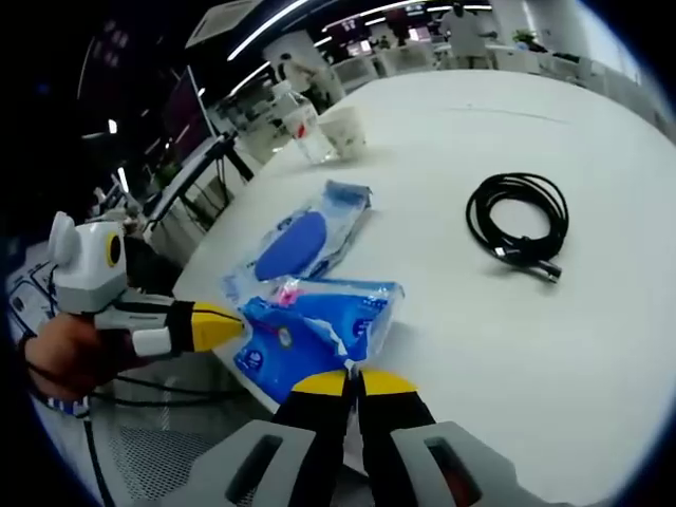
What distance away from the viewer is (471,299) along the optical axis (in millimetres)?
155

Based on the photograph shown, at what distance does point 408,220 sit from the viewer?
0.746 feet

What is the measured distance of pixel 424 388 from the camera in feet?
0.440

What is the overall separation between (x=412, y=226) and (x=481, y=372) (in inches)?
5.99

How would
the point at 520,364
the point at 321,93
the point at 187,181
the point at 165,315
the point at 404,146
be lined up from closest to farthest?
the point at 520,364
the point at 165,315
the point at 404,146
the point at 187,181
the point at 321,93

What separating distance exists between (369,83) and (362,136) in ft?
2.563

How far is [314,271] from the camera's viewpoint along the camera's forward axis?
0.227 meters

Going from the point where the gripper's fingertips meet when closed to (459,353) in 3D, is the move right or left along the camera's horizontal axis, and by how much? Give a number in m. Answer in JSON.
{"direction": "right", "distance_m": 0.069}

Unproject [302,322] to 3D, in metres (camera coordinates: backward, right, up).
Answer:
(-0.139, -0.029, -0.038)

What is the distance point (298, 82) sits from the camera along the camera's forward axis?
2.395 metres

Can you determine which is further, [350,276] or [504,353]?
[350,276]

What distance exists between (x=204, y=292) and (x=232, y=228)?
143mm

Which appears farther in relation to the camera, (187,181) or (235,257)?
(187,181)

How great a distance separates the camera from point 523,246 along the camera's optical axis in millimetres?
138

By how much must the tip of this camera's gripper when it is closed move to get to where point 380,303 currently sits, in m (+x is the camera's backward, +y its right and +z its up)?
(-0.009, 0.009, 0.031)

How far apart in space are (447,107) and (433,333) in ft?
1.546

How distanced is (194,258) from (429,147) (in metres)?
0.518

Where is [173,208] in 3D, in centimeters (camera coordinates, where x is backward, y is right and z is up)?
(-113.3, -116.7, 37.0)

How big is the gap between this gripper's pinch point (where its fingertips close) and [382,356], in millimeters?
40

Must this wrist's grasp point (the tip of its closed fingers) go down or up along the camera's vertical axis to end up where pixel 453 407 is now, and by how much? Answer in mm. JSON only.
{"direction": "down", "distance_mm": 42}

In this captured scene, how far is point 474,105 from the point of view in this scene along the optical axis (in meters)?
0.335

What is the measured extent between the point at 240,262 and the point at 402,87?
0.747 m

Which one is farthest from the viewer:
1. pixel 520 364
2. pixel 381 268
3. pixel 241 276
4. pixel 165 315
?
pixel 241 276

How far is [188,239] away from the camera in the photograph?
1.238 m

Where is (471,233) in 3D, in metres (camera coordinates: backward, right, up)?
(-0.186, 0.116, 0.028)

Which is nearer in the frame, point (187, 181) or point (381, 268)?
point (381, 268)

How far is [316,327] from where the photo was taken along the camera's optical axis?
0.132 meters
